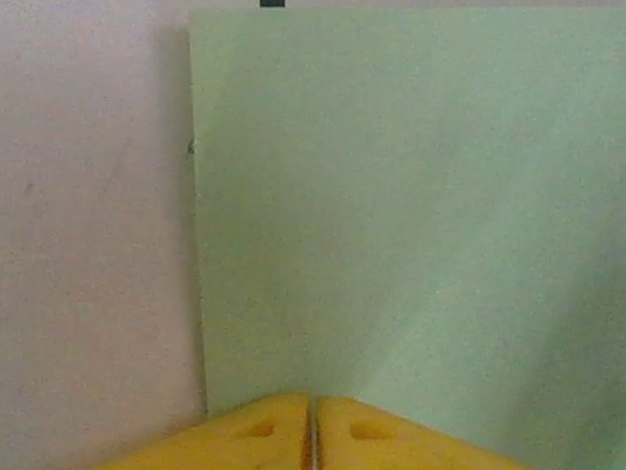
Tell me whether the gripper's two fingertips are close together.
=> Yes, the two fingertips are nearly touching.
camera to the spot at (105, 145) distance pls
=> approx. 7.6 centimeters
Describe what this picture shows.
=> A plain light green sheet lies on a pale pinkish-grey surface, with the tips of a yellow gripper at the bottom and a small dark mark at the top edge.
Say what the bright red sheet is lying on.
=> The sheet is pale green, not red; it's on a pale surface.
